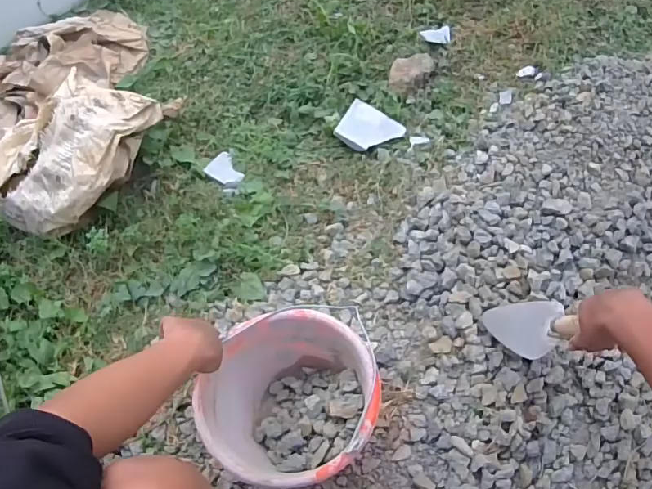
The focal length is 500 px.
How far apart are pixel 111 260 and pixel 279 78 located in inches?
23.72

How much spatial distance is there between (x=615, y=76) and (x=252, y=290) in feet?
2.85

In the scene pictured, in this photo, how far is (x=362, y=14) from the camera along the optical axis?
1.26 meters

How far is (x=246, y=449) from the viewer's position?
2.235 feet

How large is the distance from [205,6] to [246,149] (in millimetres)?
668

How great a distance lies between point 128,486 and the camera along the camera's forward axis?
0.982 feet

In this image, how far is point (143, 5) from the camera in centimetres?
156.6

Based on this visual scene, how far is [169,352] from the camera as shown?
49.5 centimetres

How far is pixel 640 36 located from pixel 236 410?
1188 mm

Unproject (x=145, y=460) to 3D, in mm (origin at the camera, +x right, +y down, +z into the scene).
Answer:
(-129, 166, 334)

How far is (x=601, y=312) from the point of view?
45.3 cm

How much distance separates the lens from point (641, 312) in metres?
0.40

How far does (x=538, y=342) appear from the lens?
664mm

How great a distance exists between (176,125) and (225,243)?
36.2 centimetres

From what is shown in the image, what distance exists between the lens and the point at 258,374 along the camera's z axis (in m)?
0.77

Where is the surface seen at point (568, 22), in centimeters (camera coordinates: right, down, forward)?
(61.8, -52.3, 105.6)

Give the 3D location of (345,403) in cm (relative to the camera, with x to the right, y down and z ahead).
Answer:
(2.8, 20.9, 63.6)
